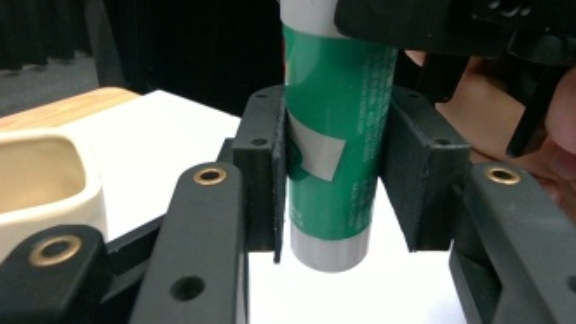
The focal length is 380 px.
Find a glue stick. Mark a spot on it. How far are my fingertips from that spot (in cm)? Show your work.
Where the fingertips would meet: pixel (322, 118), depth ≈ 10.8 cm
Glue stick: pixel (338, 67), depth ≈ 8.1 cm
Ahead = object depth - fingertip depth = 8.1 - 10.8 = -2.7 cm
Right of the fingertips ≈ 0.2 cm
Down from the fingertips ≈ -1.0 cm
Total distance = √(ahead² + right² + down²) = √((-2.7)² + 0.2² + (-1.0)²) = 2.9 cm
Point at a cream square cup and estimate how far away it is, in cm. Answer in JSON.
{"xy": [18, 176], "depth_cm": 21.4}
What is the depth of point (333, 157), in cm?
9.4
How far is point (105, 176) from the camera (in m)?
0.36
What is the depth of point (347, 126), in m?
0.09
